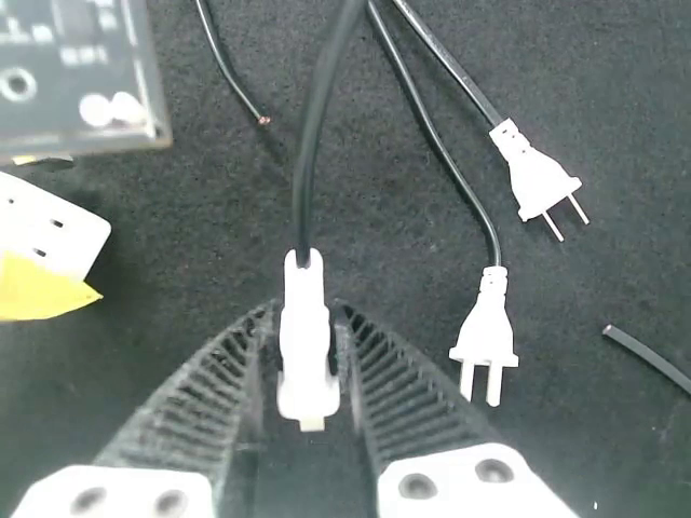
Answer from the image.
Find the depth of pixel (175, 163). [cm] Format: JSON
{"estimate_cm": 20.1}
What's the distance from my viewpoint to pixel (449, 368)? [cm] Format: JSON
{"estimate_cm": 19.1}
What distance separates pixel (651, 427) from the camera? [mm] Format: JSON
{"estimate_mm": 189}
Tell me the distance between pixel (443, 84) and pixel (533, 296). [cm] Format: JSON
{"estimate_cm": 9.5}
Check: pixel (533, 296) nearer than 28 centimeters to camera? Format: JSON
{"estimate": true}
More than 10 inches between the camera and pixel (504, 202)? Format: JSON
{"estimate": false}
